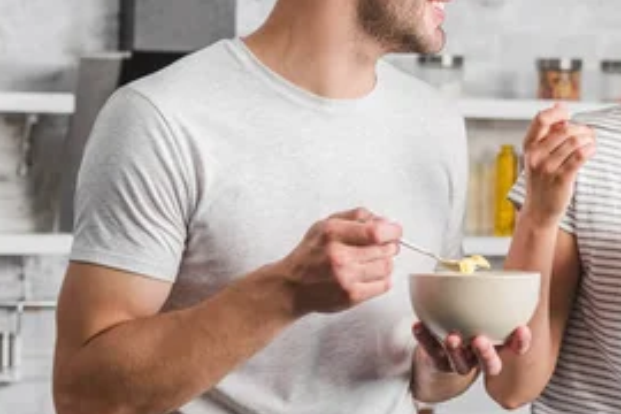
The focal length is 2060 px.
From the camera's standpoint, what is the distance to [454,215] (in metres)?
2.73

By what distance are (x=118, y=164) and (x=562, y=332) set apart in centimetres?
73

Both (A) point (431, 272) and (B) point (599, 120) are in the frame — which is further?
(B) point (599, 120)

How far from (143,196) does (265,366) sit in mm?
249

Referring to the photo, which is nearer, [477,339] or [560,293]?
[477,339]

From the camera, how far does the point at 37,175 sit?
15.9 ft

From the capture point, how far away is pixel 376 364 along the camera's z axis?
2.51 meters

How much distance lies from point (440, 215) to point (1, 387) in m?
2.38

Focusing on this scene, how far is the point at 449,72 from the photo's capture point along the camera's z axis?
492 cm

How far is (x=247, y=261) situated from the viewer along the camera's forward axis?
245 centimetres

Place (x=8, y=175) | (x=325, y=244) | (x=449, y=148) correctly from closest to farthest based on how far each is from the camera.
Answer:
(x=325, y=244), (x=449, y=148), (x=8, y=175)

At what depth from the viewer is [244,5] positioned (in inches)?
197

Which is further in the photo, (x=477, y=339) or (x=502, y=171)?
(x=502, y=171)

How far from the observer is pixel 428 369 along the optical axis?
2531mm

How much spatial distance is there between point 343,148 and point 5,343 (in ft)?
7.83

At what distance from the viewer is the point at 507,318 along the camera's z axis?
236 centimetres

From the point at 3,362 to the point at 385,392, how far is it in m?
2.40

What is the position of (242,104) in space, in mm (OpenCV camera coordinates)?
(-82, -124, 2505)

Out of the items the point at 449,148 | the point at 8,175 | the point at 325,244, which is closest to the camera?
the point at 325,244

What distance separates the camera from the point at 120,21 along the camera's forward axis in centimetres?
485

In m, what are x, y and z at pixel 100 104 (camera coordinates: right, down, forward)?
(-0.47, -0.23, 4.59)

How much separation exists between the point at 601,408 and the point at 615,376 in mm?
47

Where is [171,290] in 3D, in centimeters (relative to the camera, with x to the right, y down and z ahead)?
(-17, 10, 246)
